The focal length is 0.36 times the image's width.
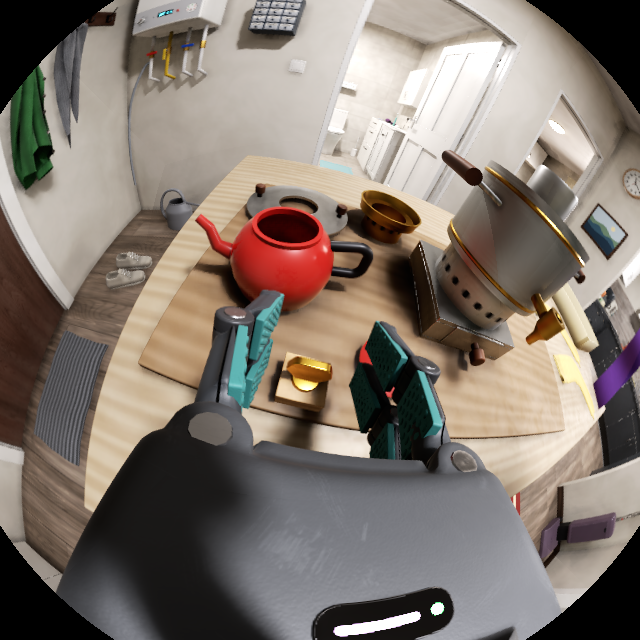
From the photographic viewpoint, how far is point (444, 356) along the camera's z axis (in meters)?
0.248

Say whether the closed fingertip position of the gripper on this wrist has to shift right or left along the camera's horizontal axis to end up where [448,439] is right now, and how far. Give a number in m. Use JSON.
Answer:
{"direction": "right", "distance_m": 0.039}

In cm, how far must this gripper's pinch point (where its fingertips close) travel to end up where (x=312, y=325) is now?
10.0

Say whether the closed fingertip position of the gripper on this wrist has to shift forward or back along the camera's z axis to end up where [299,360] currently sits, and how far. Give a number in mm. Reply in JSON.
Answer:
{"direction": "forward", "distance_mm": 19}

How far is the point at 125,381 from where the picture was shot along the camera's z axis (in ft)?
0.498

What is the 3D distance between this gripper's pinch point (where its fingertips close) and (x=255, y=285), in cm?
9.4

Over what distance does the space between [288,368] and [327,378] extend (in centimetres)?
2.8

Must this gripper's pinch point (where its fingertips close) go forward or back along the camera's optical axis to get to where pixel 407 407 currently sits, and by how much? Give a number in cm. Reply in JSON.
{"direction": "back", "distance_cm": 4.8}

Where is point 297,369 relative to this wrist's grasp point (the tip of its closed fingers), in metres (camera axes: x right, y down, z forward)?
(-0.015, 0.013, 0.025)

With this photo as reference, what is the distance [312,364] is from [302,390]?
0.099 feet

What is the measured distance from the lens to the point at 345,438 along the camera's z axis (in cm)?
18.1

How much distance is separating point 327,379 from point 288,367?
0.029 metres

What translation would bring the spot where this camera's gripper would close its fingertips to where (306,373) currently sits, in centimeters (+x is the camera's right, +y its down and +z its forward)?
(-0.9, 1.6, 2.8)

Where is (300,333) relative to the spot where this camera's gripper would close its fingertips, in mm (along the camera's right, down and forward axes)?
(-18, -8, 91)

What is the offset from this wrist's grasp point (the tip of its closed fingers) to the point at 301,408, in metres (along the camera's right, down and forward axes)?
(-0.015, 0.052, 0.051)

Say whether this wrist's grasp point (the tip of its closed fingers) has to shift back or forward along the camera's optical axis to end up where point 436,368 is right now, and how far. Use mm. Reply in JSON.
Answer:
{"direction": "back", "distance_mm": 37}

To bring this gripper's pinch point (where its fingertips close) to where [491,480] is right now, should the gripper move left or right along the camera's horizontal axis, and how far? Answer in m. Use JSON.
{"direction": "right", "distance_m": 0.039}

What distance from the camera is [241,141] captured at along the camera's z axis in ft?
3.491

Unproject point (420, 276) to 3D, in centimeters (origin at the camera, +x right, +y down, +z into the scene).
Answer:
(13.6, -5.9, 28.6)

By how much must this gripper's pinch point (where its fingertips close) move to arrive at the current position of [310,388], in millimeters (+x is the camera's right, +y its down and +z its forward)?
(-7, 31, 38)
